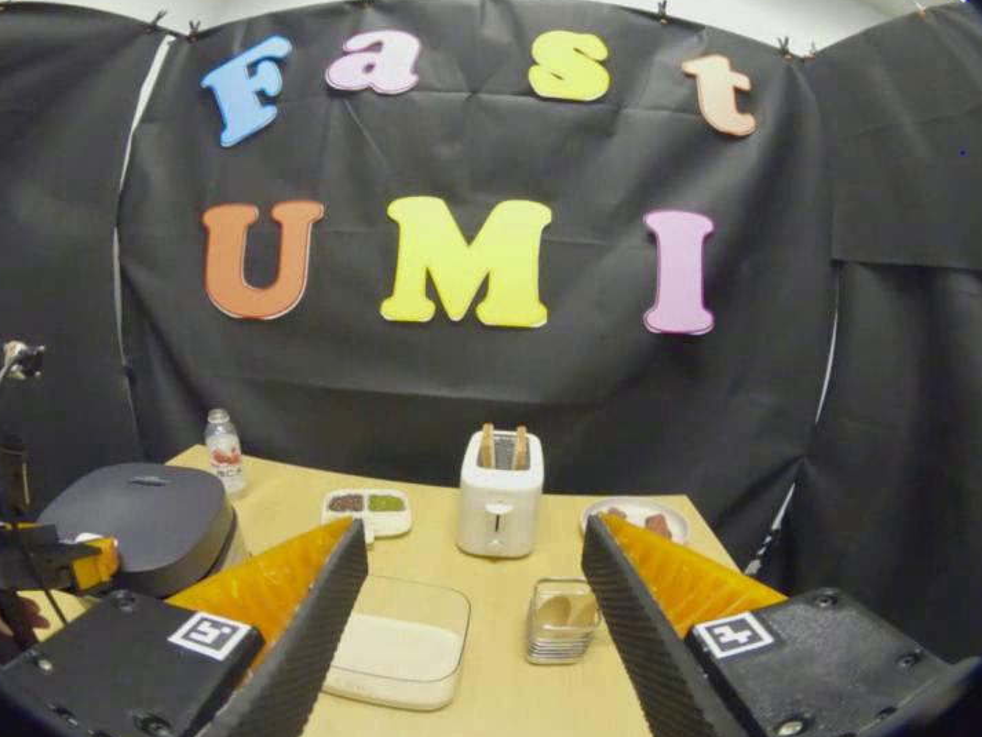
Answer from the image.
need width of the white toaster at (496, 491)
a) 0.084m b) 0.240m c) 0.119m d) 0.169m
=> c)
Which sits closer to the camera, the small plate at (631, 504) or the white toaster at (496, 491), in this frame?
a) the small plate b) the white toaster
=> b)
What is the true 3D distance from the white toaster at (496, 491) to the small plate at (631, 504)?
a) 0.332m b) 0.587m
=> a)
